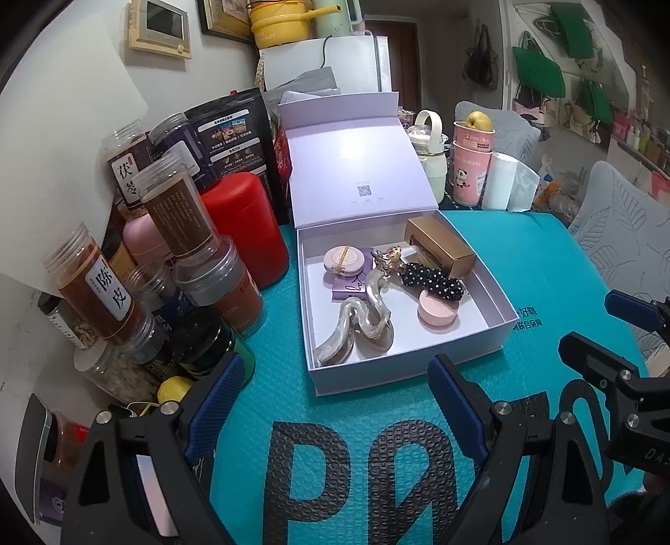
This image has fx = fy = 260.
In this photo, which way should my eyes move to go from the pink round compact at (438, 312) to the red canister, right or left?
left
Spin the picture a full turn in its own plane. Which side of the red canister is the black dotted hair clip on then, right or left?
right
